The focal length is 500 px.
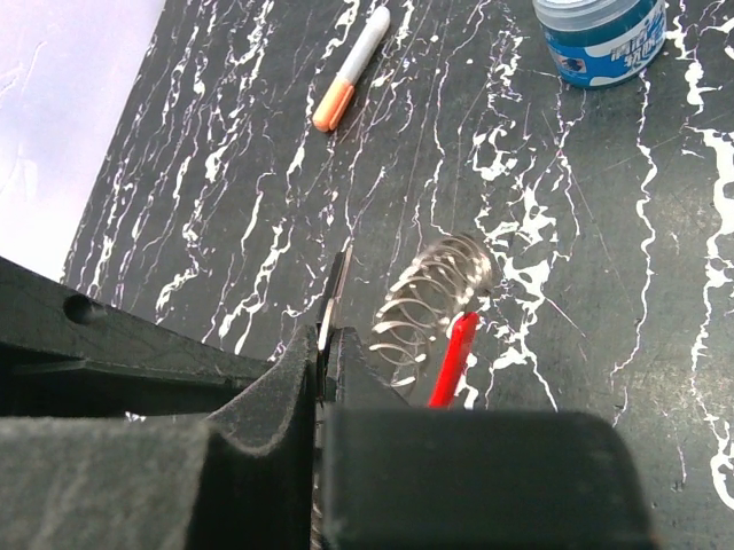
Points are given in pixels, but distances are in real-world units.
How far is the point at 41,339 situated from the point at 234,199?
385 millimetres

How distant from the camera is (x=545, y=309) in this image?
0.286 meters

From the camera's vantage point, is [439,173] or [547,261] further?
[439,173]

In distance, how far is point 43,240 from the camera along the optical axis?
2.117ft

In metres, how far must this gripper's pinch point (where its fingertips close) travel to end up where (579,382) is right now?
0.173

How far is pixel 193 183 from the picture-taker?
1.750 feet

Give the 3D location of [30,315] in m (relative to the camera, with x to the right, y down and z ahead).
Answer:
(-0.078, 0.009, 0.112)

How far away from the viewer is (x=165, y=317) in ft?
1.578

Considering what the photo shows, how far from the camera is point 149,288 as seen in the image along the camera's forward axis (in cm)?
51.3

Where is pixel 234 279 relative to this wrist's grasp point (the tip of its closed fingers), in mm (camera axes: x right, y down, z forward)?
(-107, -16, 294)

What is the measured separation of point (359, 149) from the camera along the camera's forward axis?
0.413 metres

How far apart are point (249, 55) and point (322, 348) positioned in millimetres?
528

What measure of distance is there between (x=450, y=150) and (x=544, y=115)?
0.067m

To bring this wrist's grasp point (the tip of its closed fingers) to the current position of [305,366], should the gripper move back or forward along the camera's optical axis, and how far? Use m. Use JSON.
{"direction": "back", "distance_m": 0.042}

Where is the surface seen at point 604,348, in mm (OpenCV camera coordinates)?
(125, 39, 263)

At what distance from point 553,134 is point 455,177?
68 mm

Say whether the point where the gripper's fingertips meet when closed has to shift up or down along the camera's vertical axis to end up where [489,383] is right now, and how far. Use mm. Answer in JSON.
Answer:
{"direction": "down", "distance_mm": 44}

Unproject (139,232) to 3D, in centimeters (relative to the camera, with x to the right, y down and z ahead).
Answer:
(-26.1, -4.9, 56.2)

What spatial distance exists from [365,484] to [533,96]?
35.5 cm

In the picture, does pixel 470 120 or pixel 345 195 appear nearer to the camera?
pixel 470 120

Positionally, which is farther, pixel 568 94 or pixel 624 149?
pixel 568 94

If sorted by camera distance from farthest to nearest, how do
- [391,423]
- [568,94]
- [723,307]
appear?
[568,94], [723,307], [391,423]

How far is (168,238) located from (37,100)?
316mm

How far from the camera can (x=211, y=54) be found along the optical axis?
0.612m

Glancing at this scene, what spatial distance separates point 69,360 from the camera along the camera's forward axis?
123 mm

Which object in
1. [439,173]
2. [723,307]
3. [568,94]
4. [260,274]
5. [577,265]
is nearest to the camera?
[723,307]

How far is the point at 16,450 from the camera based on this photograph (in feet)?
0.102
